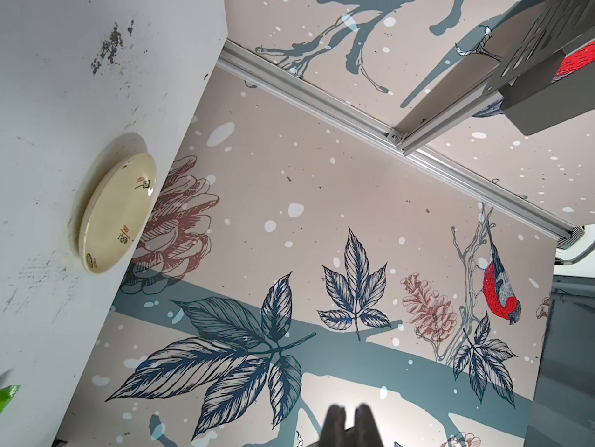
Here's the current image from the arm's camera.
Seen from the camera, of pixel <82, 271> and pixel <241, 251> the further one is pixel <241, 251>.
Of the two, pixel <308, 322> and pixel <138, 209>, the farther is pixel <308, 322>.
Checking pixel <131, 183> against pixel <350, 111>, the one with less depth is pixel <131, 183>.
